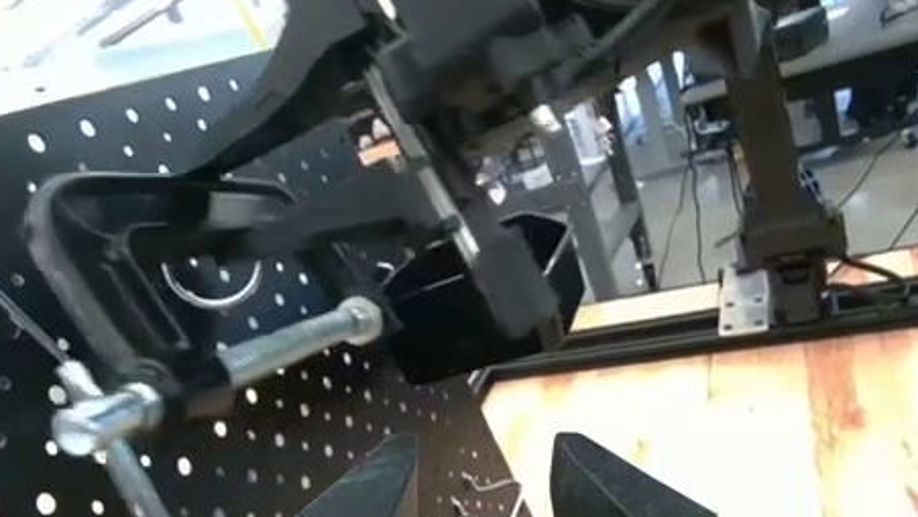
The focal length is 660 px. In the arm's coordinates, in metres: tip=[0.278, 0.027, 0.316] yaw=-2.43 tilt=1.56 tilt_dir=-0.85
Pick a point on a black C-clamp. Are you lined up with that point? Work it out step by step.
Black C-clamp: at (84, 275)
Where the gripper would land if lowered straight down: below the image
Offset right in the image ≈ -0.083 m
Offset up in the image ≈ 0.060 m
Image right, in the arm's axes = (cos(yaw), sin(yaw)) = (cos(-2.43), sin(-2.43)) = (-0.757, -0.653)
Image up, in the arm's axes = (-sin(yaw), cos(yaw)) = (0.653, -0.757)
Move = offset right * image right + offset up * image up = -0.083 * (-0.757, -0.653) + 0.060 * (0.653, -0.757) = (0.102, 0.009) m
Goal = tip + move = (0.278, 0.027) + (0.102, 0.009) = (0.380, 0.036) m
Length of the move = sqrt(0.102^2 + 0.009^2) = 0.102 m
Lined up (within 0.02 m)? 0.102 >= 0.02, so no
